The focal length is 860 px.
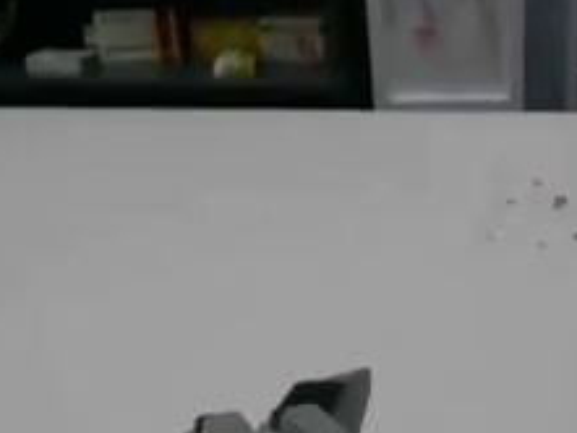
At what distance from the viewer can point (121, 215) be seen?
543 mm

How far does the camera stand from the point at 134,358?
409 millimetres

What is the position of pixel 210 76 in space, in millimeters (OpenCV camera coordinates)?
(-155, -296, 1887)

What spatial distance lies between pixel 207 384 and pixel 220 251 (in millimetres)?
117

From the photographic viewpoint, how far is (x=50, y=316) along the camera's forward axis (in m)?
0.449

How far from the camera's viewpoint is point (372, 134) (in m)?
0.616

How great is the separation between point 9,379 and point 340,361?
0.465ft

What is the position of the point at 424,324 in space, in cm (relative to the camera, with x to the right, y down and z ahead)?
(6.3, 5.0, 39.7)

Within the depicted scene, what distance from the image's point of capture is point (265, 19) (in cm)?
196.4

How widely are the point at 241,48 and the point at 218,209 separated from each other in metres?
1.478

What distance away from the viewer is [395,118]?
638 mm

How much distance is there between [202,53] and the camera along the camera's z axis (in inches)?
79.24

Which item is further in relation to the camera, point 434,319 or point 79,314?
point 79,314

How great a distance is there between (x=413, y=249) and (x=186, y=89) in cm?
145.9

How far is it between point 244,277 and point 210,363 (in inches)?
2.79

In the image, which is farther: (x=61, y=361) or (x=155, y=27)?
(x=155, y=27)

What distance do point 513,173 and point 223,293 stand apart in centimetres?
20.2

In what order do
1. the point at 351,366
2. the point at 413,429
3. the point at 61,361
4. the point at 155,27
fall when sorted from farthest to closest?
the point at 155,27, the point at 61,361, the point at 351,366, the point at 413,429

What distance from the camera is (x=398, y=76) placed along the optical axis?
1.660m

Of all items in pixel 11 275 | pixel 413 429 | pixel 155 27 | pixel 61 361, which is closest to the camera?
pixel 413 429

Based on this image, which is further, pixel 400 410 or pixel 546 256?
pixel 546 256

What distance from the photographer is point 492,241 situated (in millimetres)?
455

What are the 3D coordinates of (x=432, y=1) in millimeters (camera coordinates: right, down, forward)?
(268, -405, 1581)
